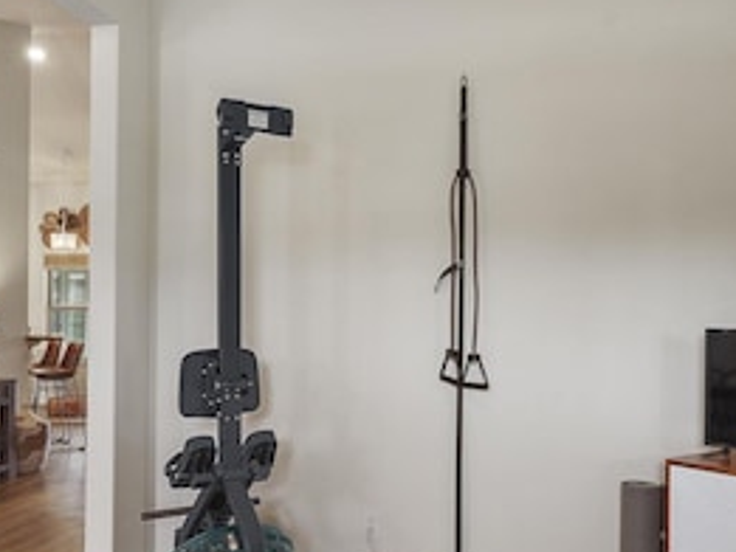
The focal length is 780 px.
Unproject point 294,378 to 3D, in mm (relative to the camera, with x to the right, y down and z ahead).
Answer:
(-319, 453, 3396)

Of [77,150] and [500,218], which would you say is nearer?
[500,218]

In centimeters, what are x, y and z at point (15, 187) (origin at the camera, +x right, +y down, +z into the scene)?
(-290, -72, 644)

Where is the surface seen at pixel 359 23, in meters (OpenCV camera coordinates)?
(-0.04, -1.08, 3.38)

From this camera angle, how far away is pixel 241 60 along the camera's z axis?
347 centimetres

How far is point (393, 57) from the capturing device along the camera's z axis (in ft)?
11.0

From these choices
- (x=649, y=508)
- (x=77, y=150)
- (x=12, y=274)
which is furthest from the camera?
(x=77, y=150)

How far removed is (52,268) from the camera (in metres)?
11.2

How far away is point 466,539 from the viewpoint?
323 cm

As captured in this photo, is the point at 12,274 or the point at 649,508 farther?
the point at 12,274

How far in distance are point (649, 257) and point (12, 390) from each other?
16.2ft

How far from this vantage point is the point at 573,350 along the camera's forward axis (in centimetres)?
319

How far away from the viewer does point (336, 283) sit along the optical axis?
337 centimetres

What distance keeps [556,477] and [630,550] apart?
393mm

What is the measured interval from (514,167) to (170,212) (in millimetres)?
1520

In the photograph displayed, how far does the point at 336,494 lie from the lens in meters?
3.34

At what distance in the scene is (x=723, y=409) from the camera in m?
2.82

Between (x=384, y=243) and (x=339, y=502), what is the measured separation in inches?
44.5

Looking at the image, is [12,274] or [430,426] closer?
[430,426]

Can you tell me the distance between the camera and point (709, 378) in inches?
112

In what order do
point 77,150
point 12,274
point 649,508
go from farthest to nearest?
1. point 77,150
2. point 12,274
3. point 649,508

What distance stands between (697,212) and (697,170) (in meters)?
0.17

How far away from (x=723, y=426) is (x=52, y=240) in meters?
9.90
